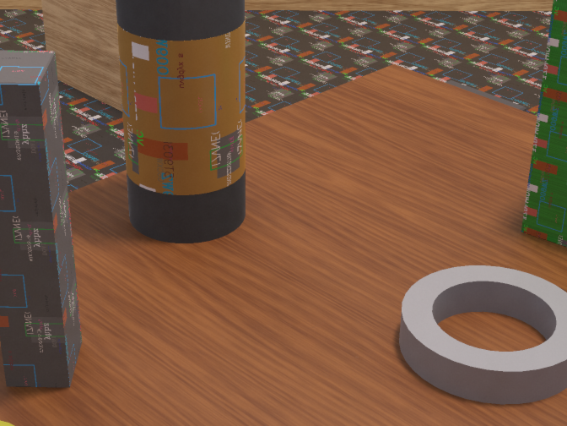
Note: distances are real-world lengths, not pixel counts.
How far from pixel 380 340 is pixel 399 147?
10.97 inches

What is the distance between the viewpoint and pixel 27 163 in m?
0.584

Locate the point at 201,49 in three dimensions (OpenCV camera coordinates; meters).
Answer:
(-0.054, -0.108, 0.733)

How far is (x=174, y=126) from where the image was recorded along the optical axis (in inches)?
29.80

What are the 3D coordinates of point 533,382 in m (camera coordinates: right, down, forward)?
(0.145, 0.098, 0.646)

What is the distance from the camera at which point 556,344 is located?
2.175 ft

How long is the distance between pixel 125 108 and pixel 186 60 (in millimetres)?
69

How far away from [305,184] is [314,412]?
0.915ft

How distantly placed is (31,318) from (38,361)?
3.1cm

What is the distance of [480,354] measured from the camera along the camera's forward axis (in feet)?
2.142

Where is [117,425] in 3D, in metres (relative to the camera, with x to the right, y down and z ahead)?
(-0.094, 0.121, 0.630)

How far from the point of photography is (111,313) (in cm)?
72.6

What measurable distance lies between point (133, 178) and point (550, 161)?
297 mm

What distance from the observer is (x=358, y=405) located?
64.9 cm

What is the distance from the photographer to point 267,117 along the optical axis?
0.995 m

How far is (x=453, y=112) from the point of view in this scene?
1.008m

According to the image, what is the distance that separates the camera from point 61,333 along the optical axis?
2.093 ft
